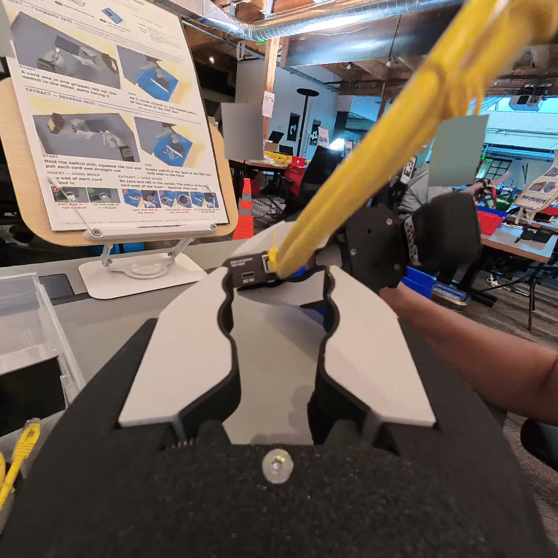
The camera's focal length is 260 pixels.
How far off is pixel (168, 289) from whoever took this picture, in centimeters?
About 52.6 cm from the camera.

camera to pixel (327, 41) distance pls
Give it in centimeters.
It's about 453.1 cm away.

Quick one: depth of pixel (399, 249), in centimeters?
The depth is 22.5 cm.

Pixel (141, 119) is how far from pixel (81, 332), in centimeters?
About 36.7 cm, straight-line.

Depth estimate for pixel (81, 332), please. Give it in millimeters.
Roughly 385 mm from the viewpoint.

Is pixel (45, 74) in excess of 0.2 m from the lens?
yes

